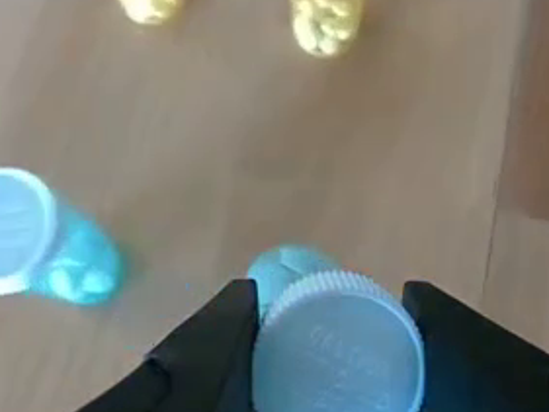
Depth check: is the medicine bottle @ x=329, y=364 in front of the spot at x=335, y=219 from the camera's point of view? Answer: yes
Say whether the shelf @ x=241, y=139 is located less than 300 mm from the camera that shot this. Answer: yes
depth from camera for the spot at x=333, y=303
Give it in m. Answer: About 0.09 m.
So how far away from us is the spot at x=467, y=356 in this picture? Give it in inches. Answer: 3 in from the camera.
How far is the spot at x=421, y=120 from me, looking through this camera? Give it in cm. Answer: 20 cm, roughly.
